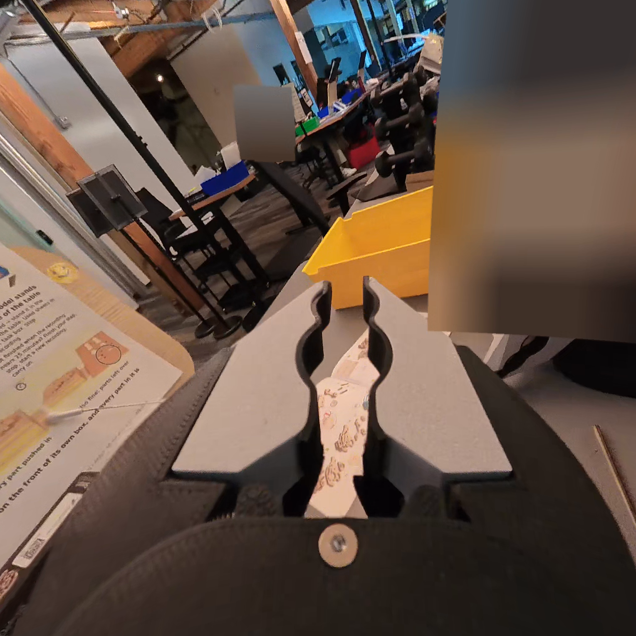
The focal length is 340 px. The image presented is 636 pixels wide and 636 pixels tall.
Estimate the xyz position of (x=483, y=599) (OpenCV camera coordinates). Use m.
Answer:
(0.023, 0.037, 0.043)

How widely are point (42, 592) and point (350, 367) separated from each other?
0.44 meters

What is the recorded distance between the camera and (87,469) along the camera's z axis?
329mm

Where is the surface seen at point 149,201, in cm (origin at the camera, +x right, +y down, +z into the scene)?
(-158.3, -114.0, 339.7)

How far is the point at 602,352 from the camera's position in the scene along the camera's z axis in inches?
11.73

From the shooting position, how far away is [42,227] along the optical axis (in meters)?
3.54

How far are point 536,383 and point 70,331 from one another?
484 mm

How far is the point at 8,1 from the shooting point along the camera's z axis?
4.943 ft

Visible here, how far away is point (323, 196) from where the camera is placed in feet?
13.90

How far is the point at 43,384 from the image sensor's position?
0.34 meters

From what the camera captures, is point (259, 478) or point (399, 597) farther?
point (259, 478)

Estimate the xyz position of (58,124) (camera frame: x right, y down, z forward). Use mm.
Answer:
(-3086, -2365, 4360)

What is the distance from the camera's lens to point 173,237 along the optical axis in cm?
260.0

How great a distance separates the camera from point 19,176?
392.3 centimetres

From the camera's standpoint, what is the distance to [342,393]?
1.459 feet

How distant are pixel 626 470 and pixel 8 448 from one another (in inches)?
19.79

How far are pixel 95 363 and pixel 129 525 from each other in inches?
14.42

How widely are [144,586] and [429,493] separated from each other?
4.5 centimetres
